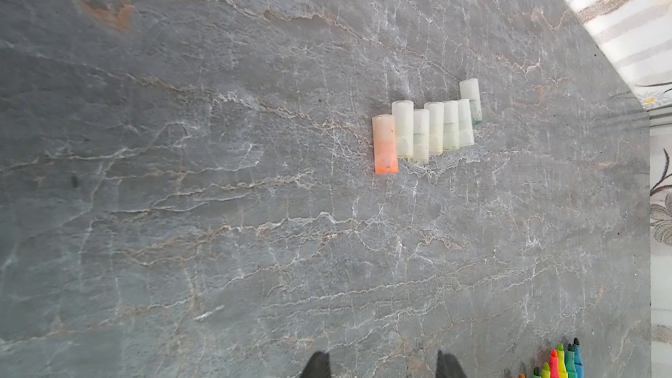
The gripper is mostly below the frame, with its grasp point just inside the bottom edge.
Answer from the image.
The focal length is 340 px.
how far in front of the tool tip is the pinkish translucent pen cap at 383,123, along the approach
Round it. Answer: 6 inches
